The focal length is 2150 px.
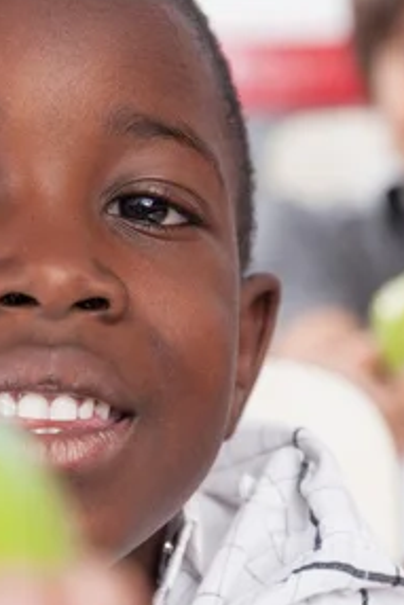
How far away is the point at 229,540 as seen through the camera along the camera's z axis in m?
0.96

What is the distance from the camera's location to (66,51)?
0.84 m

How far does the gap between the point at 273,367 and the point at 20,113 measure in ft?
1.61

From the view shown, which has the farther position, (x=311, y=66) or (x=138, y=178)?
(x=311, y=66)

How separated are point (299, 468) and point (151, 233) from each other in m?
0.23

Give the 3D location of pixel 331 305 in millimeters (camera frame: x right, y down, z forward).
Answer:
(141, 3, 2363)

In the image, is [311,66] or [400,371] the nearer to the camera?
[400,371]

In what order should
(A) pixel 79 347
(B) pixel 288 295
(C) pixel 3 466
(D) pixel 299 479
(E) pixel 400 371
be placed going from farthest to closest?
(B) pixel 288 295, (E) pixel 400 371, (D) pixel 299 479, (A) pixel 79 347, (C) pixel 3 466

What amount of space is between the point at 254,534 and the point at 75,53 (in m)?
0.25

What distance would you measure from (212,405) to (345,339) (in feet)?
3.98

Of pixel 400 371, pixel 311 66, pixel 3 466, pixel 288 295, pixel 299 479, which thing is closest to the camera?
pixel 3 466

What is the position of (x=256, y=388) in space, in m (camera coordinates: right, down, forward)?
(0.03, 0.05, 1.26)

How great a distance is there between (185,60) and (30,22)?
7 centimetres

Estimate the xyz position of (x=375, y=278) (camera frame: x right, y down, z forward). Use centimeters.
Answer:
(20, -3, 246)

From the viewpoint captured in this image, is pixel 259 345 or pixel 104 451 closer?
pixel 104 451

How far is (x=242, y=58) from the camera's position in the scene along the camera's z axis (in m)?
4.20

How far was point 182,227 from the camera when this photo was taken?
2.84 feet

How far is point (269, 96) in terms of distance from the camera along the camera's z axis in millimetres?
4154

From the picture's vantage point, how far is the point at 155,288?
83 centimetres

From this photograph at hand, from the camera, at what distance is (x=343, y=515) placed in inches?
37.8

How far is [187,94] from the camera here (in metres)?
0.87

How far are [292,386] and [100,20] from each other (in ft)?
1.46

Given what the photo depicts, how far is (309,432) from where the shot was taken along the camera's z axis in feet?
3.57
